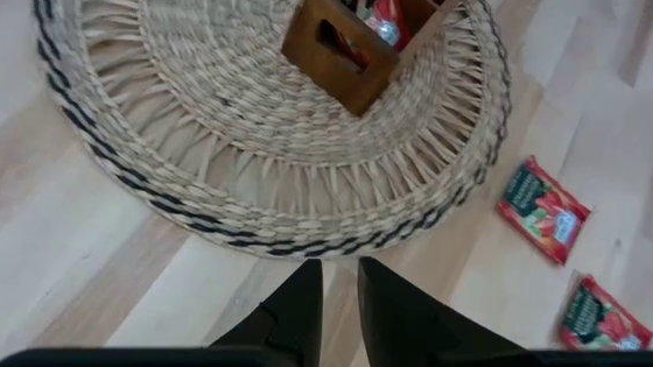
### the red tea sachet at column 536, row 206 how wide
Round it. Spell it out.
Seven centimetres

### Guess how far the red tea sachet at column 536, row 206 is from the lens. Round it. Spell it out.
Thirty-one centimetres

